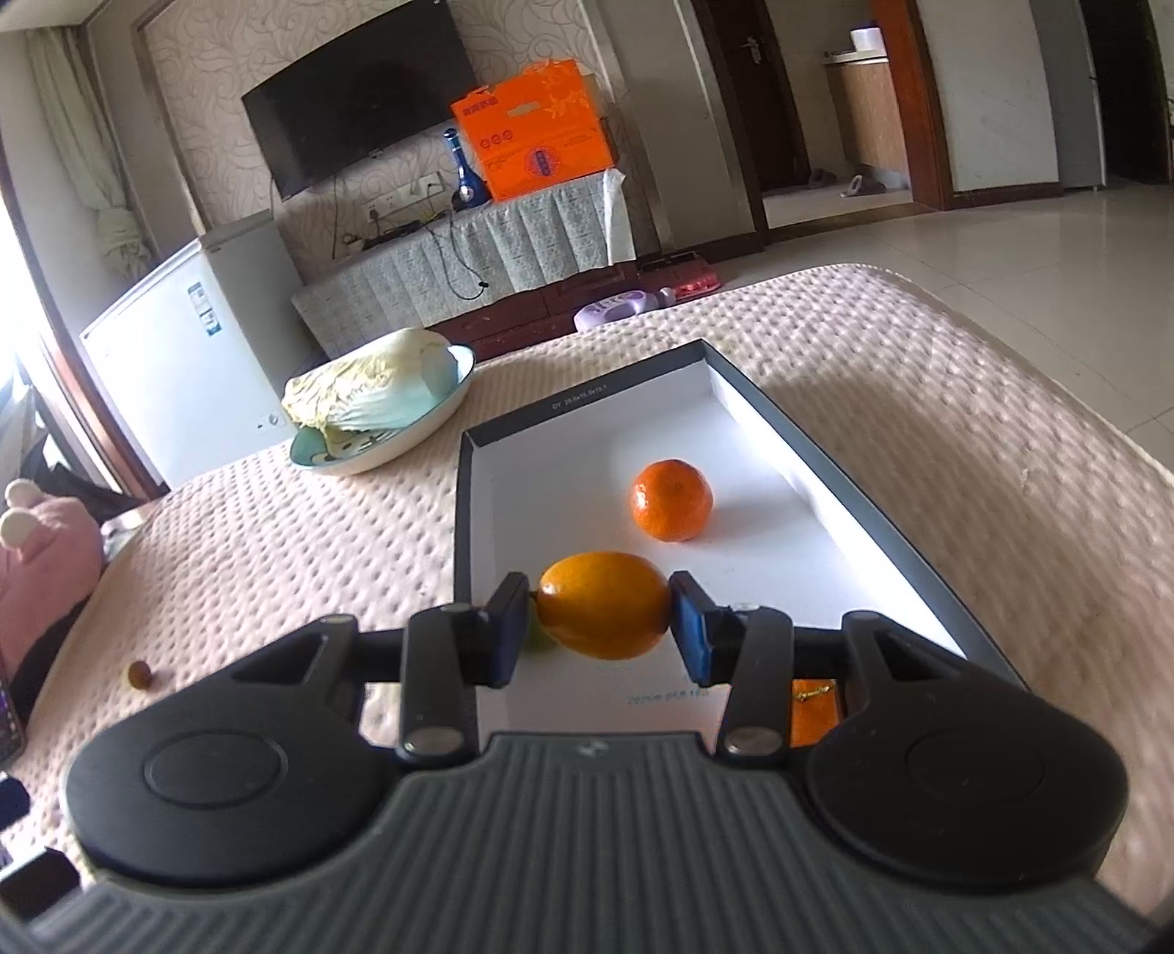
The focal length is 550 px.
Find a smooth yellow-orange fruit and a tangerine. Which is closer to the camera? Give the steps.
Smooth yellow-orange fruit: pixel (605, 604), depth ~ 12.0 cm
Tangerine: pixel (670, 498), depth ~ 25.2 cm
Depths: 12.0 < 25.2
Closer: smooth yellow-orange fruit
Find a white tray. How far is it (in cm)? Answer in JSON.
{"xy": [792, 538], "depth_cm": 24.6}
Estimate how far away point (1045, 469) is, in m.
0.215
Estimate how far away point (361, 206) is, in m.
1.943
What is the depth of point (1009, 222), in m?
1.739
